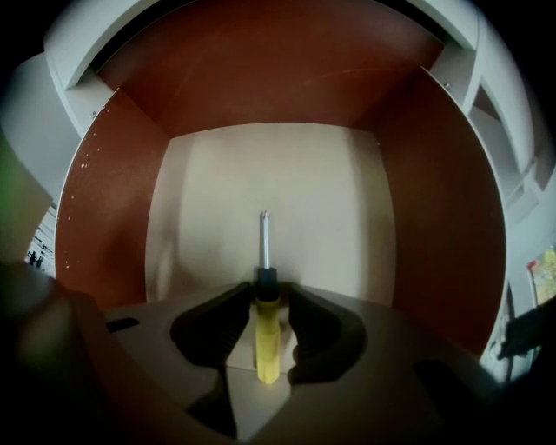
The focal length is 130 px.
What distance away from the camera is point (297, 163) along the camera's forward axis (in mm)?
123

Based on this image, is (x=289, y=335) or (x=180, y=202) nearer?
(x=289, y=335)

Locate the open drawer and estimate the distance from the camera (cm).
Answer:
(321, 201), 11.6 cm

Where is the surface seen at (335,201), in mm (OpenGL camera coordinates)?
(60, 20, -115)

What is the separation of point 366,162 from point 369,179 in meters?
0.021

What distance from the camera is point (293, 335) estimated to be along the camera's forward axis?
0.099 m

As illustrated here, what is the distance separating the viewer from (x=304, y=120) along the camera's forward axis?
5.01 inches

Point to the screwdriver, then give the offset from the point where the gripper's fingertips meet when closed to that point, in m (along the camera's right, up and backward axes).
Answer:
(268, 343), offset (0.004, -0.057, 0.012)

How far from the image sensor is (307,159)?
0.123 meters

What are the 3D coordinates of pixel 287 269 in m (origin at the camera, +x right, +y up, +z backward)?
(0.014, -0.041, -0.109)

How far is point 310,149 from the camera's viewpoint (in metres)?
0.125

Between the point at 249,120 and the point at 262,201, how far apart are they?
0.337 feet

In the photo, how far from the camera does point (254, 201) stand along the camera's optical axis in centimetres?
12.0

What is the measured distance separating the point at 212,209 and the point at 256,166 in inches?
2.43

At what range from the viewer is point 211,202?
123 mm

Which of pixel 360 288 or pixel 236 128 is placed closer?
pixel 360 288

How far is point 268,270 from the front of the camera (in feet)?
0.360

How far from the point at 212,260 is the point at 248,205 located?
0.201ft
